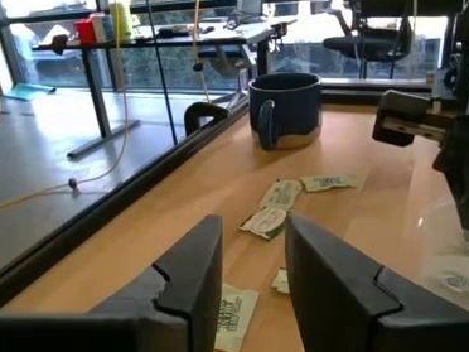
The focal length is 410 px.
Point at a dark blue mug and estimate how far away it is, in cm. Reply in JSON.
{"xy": [283, 92], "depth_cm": 54.6}
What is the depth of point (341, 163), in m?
0.53
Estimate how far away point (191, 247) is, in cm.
8.4
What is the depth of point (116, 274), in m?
0.37
